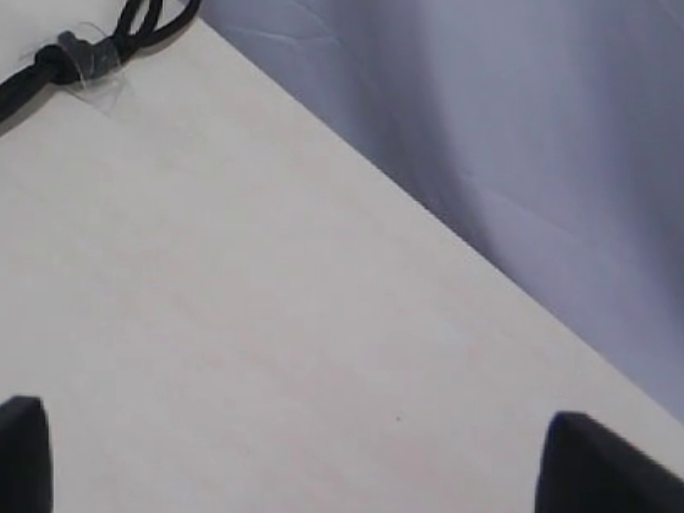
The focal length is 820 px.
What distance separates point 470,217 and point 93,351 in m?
0.627

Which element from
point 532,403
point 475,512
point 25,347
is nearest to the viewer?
point 25,347

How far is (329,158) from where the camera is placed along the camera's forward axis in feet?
1.872

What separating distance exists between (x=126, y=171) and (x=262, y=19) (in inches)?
21.32

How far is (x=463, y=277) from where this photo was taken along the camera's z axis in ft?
1.860

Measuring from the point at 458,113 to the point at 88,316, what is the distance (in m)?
0.592

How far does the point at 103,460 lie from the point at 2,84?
0.223 metres

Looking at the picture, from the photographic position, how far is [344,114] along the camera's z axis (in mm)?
976

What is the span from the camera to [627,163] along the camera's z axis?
0.852 metres

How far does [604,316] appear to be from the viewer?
94.8 cm

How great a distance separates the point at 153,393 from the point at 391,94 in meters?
0.608

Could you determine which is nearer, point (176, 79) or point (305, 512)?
point (305, 512)

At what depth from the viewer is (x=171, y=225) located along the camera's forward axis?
0.468 m

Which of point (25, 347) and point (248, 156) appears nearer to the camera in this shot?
point (25, 347)

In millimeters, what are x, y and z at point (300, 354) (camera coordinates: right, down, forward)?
(-23, 55, 461)

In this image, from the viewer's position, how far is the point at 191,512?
0.378 m

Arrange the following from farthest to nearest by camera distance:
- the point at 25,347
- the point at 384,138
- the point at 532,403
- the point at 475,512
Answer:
the point at 384,138 → the point at 532,403 → the point at 475,512 → the point at 25,347

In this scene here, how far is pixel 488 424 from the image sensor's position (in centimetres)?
50.2

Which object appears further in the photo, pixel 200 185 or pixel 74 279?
pixel 200 185

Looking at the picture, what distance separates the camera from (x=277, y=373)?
447 millimetres

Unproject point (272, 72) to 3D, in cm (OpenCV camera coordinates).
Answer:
(-8.5, -22.4, 100.3)

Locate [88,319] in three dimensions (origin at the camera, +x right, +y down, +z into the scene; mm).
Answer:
(-128, 32, 408)

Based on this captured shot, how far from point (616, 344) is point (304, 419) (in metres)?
0.612
